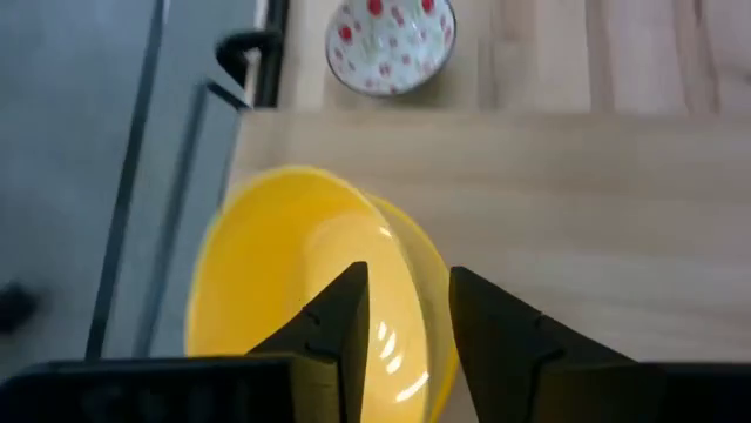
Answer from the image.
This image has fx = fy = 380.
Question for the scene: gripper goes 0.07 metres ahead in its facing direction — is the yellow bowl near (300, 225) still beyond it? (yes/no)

Yes.

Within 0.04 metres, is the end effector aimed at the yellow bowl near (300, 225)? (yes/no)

No.

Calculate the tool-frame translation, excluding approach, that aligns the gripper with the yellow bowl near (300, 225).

Left: 0.054 metres / down: 0.023 metres.

